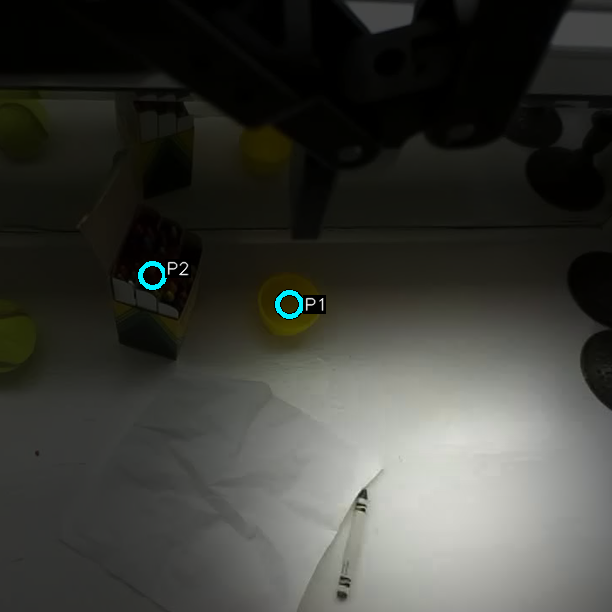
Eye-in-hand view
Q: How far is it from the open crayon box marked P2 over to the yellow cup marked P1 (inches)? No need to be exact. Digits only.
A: 6
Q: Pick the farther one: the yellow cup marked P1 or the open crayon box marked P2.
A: yellow cup
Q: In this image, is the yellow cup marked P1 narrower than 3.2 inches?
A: yes
